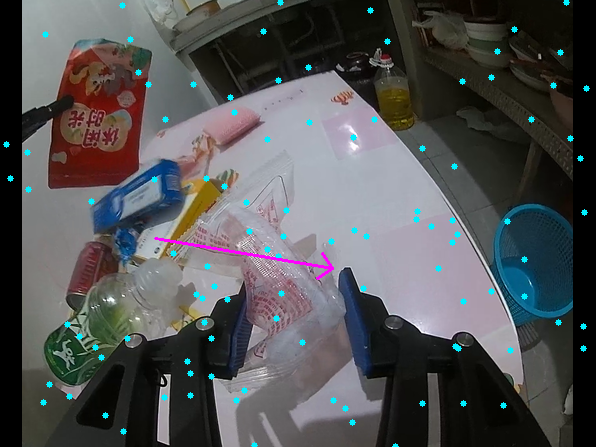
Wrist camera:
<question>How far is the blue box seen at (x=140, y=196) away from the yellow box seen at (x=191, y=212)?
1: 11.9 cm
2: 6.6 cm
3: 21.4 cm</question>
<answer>2</answer>
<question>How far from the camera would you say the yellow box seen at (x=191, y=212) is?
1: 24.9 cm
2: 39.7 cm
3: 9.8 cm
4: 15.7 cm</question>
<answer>1</answer>
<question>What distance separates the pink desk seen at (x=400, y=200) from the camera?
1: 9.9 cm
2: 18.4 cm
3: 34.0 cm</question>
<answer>2</answer>
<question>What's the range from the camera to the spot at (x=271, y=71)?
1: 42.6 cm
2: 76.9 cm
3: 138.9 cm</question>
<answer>3</answer>
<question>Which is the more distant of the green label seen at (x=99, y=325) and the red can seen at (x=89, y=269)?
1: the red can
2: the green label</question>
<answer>1</answer>
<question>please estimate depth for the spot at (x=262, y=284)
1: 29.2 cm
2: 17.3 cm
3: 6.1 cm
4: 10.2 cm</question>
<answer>4</answer>
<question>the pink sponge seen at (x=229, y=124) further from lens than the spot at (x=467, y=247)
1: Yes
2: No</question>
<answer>1</answer>
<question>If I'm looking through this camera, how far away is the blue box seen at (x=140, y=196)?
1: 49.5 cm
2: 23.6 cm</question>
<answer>2</answer>
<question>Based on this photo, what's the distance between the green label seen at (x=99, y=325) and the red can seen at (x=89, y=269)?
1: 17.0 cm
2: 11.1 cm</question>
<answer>2</answer>
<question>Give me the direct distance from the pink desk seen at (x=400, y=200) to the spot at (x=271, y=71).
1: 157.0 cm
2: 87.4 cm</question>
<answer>1</answer>
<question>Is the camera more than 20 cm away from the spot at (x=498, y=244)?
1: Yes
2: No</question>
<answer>1</answer>
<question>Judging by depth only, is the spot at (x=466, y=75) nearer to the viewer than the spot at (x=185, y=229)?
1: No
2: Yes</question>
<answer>1</answer>
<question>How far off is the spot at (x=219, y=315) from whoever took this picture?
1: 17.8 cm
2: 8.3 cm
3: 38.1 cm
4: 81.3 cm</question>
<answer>2</answer>
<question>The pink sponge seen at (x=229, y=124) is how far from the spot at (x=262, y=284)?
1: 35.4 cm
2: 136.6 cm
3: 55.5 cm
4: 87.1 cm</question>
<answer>1</answer>
